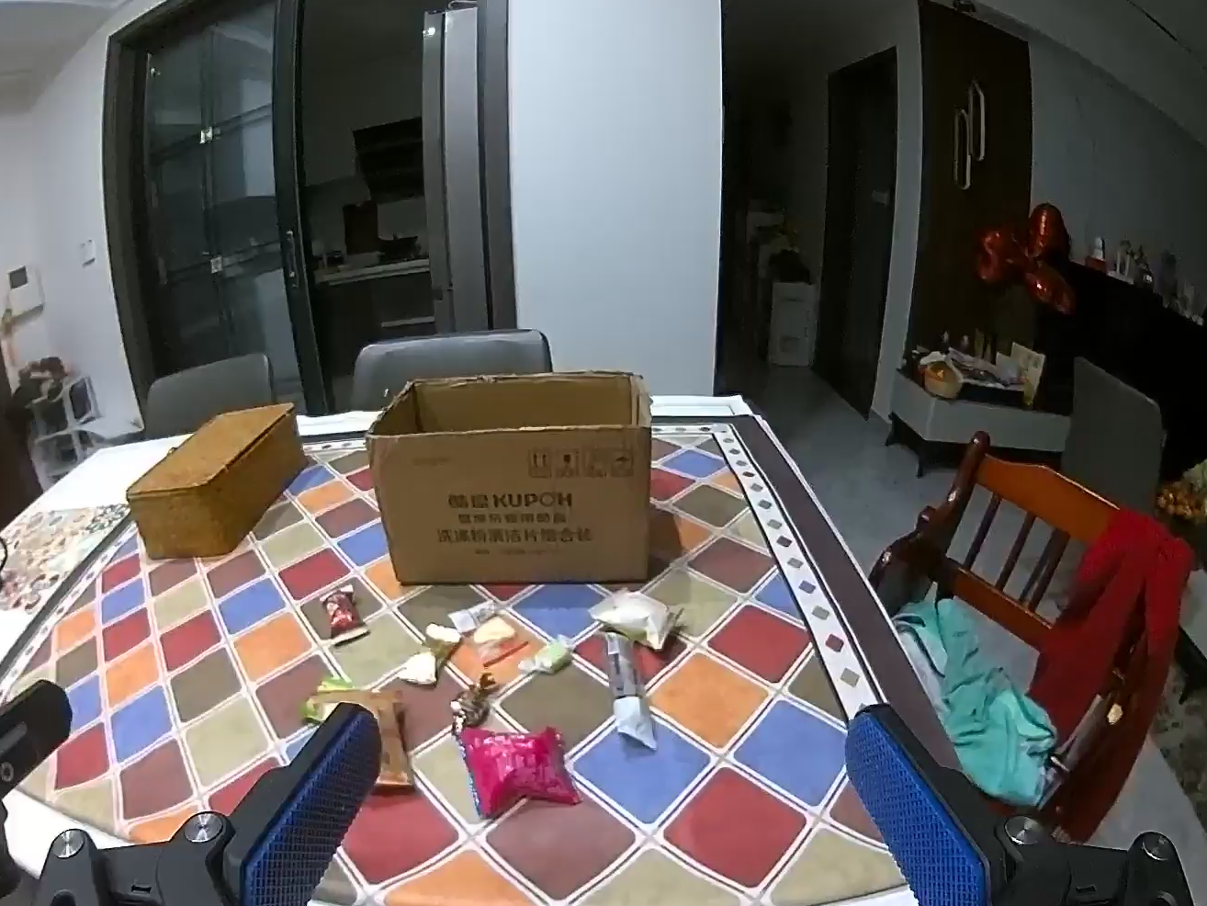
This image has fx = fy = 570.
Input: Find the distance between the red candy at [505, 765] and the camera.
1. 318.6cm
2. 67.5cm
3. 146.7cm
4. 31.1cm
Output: 4
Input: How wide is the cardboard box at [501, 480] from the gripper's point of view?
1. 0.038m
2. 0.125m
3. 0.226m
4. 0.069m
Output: 3
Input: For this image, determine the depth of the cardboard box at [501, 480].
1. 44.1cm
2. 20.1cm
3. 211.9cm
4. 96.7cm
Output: 1
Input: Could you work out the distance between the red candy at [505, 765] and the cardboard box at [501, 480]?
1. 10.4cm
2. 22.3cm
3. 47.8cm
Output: 2
